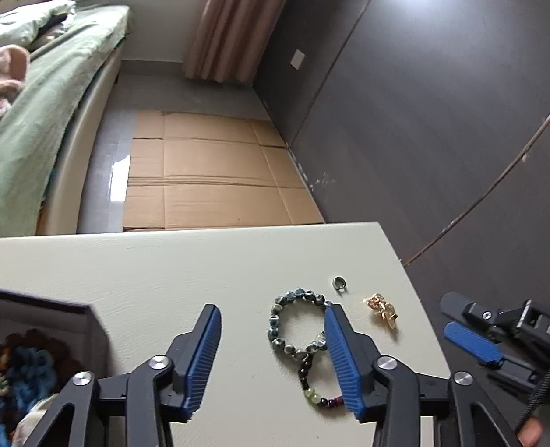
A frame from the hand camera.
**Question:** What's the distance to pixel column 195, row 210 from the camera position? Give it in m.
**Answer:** about 0.810 m

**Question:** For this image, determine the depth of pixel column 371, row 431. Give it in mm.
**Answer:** about 163 mm

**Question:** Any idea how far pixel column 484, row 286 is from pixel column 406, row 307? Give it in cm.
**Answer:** about 38.2 cm

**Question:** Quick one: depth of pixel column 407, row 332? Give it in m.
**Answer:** about 0.239 m

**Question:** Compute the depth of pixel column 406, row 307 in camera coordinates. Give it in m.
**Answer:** about 0.260 m

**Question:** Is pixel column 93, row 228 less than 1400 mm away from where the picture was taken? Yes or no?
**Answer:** yes

